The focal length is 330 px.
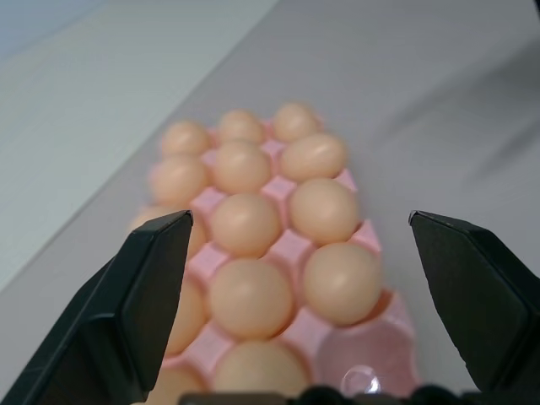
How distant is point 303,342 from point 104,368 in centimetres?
10.2

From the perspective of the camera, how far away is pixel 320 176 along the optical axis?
0.734 ft

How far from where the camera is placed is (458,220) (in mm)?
88

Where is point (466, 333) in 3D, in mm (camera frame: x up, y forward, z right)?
(-30, 77, 46)

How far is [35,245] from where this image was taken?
26.1 cm

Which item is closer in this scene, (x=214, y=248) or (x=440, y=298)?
(x=440, y=298)

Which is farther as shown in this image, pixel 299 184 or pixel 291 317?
pixel 299 184

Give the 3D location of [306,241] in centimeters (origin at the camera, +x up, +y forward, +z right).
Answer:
(-2.1, 18.6, 2.0)

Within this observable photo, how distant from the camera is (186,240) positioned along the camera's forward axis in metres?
0.097

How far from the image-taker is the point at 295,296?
6.63 inches

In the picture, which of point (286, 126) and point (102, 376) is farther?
point (286, 126)

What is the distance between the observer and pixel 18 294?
0.749ft

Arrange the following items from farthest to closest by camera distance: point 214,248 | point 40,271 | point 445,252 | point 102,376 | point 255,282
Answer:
1. point 40,271
2. point 214,248
3. point 255,282
4. point 445,252
5. point 102,376

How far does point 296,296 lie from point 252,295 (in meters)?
0.026

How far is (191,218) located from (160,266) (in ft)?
0.095

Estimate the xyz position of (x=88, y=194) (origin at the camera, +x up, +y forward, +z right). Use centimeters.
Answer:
(0.9, 29.6, -16.4)

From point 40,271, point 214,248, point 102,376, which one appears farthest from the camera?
point 40,271

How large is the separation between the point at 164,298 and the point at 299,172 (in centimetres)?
16.1

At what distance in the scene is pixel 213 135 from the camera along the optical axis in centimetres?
26.9

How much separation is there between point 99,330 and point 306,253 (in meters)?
0.134

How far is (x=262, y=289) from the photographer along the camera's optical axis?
0.157m

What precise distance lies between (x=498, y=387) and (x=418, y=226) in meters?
0.045

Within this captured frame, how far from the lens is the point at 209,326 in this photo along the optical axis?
0.529ft
